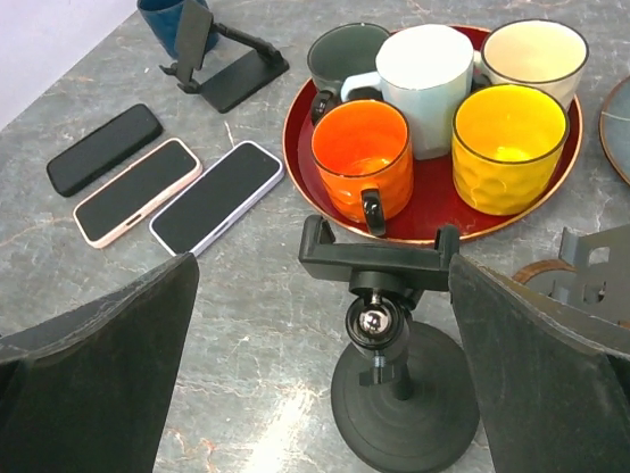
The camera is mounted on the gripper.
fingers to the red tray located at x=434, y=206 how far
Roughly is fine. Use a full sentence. Measured at the fingertips, my distance to the red tray located at x=434, y=206 is 29 centimeters.
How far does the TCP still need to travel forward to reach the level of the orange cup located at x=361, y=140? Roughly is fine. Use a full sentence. The along-axis distance from the fingertips to the orange cup located at x=361, y=140 works out to 25 centimeters.
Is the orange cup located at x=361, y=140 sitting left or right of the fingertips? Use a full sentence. The orange cup located at x=361, y=140 is positioned to the gripper's right.
